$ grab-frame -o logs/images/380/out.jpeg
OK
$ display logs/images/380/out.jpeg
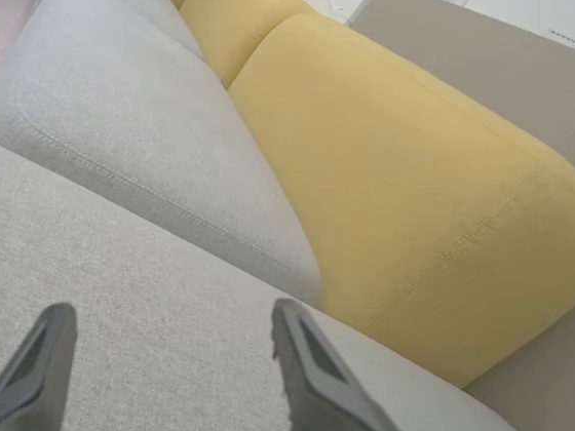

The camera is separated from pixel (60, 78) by 26.4 inches.
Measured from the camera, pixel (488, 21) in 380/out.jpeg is 56.0 inches away.
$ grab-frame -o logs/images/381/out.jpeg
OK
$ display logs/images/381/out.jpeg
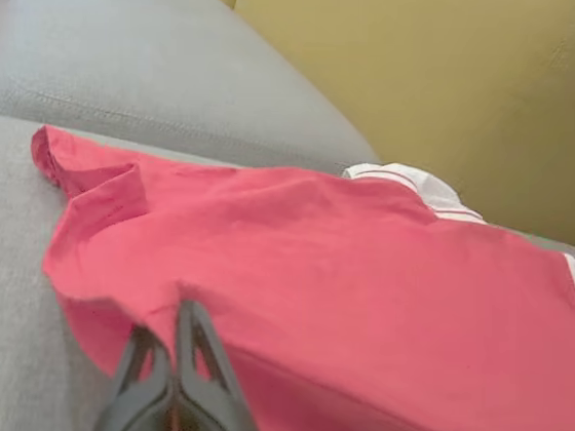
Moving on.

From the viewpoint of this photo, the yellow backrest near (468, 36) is 30.3 inches away.
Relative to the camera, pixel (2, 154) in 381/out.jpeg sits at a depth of 12.0 inches.
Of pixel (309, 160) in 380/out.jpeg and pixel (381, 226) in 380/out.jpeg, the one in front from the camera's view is pixel (381, 226) in 380/out.jpeg.
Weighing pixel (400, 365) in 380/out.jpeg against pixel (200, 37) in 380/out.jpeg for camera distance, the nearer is pixel (400, 365) in 380/out.jpeg.
